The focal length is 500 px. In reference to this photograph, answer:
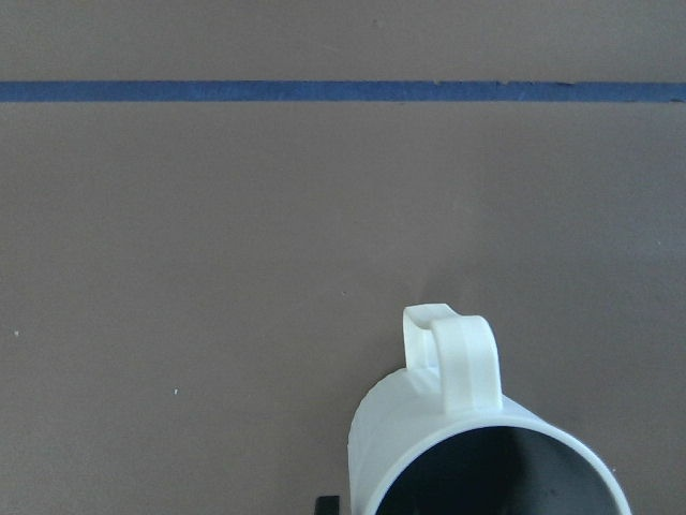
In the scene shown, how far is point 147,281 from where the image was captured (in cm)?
23.5

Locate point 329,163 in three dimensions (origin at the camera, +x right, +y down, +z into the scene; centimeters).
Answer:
(-0.7, -4.6, 23.8)

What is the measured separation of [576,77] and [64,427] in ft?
0.969

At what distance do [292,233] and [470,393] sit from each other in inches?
4.36

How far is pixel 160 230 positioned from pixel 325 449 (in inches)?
5.10

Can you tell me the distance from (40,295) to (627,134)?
0.957ft

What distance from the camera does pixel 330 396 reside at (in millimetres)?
237

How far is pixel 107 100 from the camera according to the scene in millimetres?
236

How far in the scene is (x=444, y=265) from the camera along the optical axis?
23.9 cm

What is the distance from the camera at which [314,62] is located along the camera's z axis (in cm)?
23.9

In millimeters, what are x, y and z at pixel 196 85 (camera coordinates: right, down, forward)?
(-70, -83, 237)

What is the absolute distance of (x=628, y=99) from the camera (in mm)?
243

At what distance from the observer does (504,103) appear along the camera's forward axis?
0.241m

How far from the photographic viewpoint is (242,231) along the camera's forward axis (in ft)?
0.777

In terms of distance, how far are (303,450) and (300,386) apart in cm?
3.0

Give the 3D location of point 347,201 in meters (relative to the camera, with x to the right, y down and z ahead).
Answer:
(0.002, -0.028, 0.238)

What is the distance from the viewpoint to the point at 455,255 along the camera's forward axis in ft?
0.785

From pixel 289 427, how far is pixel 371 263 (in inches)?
3.42
